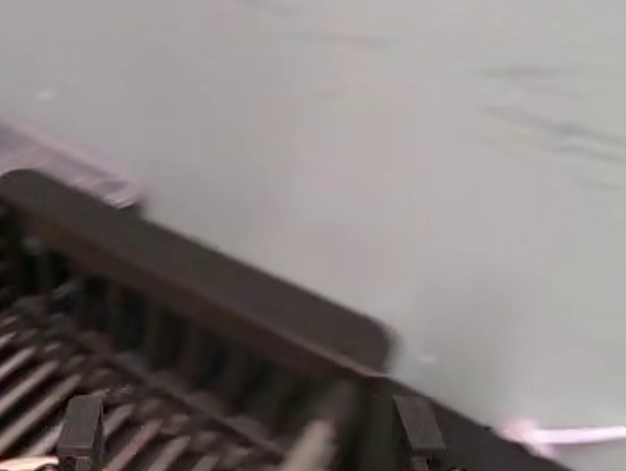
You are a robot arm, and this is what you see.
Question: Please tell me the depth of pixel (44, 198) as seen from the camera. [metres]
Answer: ~0.340 metres

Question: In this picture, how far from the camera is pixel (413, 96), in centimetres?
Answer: ~33.4 centimetres

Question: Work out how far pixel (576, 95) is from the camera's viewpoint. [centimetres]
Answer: ~29.9 centimetres

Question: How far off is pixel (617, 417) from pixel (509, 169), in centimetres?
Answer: ~13.0 centimetres

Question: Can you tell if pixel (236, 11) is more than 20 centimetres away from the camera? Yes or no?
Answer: Yes

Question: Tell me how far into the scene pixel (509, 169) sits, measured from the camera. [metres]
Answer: ~0.328 metres

